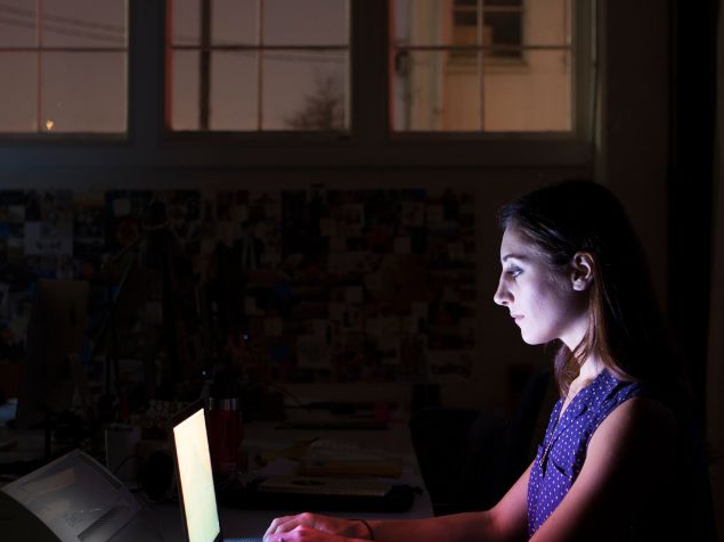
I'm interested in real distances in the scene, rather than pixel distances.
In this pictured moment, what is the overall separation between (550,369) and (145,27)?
306 centimetres

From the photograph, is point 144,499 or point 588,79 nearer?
point 144,499

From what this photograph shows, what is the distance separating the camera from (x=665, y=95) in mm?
4470

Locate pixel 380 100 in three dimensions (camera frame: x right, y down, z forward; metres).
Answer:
(0.09, -0.86, 4.71)

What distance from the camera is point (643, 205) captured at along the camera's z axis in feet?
14.7

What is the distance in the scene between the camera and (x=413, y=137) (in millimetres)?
4703

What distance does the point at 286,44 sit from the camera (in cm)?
479

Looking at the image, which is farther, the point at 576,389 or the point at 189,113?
the point at 189,113

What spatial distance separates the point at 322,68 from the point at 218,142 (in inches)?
25.7

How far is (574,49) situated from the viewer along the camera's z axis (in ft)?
15.6

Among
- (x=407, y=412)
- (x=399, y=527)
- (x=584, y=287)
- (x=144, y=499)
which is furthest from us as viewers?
(x=407, y=412)

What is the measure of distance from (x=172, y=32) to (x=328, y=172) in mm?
1098

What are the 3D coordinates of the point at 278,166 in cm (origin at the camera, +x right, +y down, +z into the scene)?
(-41, -52, 465)

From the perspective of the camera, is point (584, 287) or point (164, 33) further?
point (164, 33)

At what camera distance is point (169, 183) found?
467 centimetres

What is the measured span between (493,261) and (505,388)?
0.64 m

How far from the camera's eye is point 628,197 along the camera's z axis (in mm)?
4483

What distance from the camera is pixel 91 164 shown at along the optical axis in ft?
15.4

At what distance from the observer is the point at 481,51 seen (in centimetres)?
481

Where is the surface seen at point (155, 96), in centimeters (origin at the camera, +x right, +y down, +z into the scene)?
(-104, -88, 473)

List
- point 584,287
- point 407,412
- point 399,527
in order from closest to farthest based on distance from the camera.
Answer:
point 584,287 < point 399,527 < point 407,412

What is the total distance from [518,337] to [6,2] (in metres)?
3.15

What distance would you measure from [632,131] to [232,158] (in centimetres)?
197
